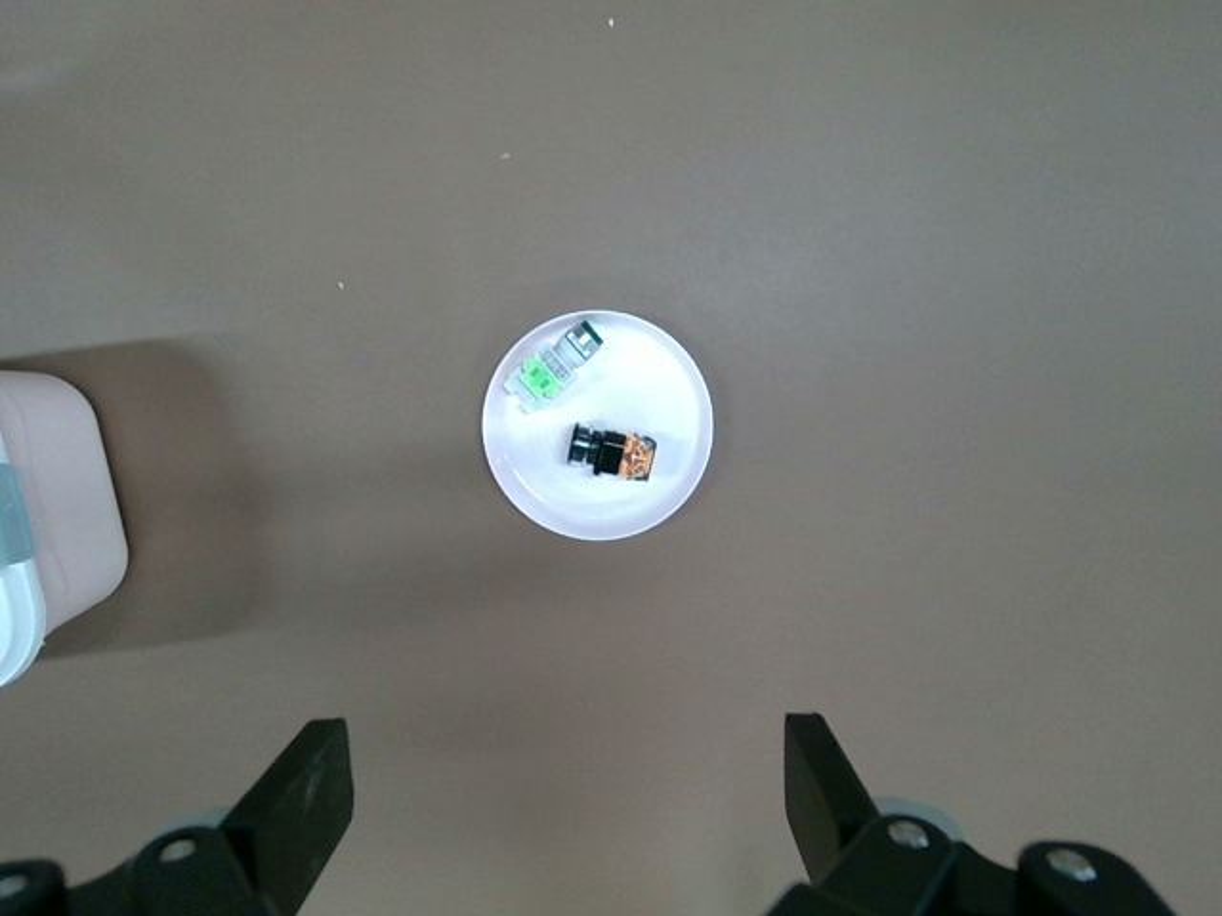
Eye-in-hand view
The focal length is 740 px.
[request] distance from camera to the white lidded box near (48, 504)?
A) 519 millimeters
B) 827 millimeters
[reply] A
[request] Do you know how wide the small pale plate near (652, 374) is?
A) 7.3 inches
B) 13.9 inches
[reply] A
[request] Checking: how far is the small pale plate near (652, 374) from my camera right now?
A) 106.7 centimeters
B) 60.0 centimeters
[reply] B
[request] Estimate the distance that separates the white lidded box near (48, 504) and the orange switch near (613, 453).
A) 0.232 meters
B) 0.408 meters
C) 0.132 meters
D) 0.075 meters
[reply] B
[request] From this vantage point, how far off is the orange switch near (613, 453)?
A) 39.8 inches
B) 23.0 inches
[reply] B
